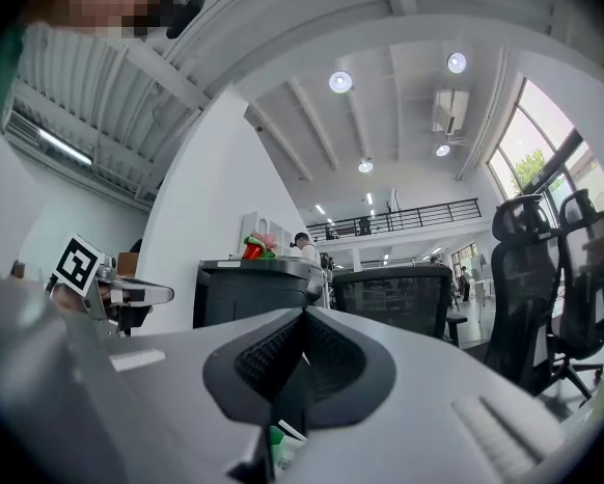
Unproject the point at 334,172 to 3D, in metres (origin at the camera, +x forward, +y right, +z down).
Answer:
(6.387, 1.425, -3.006)

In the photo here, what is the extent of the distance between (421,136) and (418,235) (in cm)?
360.2

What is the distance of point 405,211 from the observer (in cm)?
506.2

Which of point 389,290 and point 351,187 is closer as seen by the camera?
point 389,290

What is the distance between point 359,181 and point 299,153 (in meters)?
2.743

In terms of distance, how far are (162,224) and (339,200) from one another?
21.063ft

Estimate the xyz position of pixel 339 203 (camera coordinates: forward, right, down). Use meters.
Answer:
(6.570, 1.645, -1.684)

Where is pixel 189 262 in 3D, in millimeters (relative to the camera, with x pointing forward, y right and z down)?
(661, -535, 103)

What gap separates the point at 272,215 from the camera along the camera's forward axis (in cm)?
273.4

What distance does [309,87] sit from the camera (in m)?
3.379

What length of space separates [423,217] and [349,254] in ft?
10.354

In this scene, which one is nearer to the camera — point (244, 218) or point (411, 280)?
point (411, 280)

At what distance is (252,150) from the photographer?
2504 mm

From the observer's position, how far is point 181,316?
0.585 m

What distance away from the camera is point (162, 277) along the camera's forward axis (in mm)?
539

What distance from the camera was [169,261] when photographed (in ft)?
1.888

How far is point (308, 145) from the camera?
17.979 ft

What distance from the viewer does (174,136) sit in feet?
4.282

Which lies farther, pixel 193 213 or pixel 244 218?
pixel 244 218

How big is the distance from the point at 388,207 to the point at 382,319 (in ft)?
20.202

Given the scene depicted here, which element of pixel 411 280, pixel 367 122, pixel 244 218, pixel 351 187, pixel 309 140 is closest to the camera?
pixel 411 280

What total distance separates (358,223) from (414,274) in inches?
235.12

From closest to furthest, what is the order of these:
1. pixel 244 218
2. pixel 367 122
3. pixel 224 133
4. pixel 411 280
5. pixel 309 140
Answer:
pixel 411 280
pixel 224 133
pixel 244 218
pixel 367 122
pixel 309 140
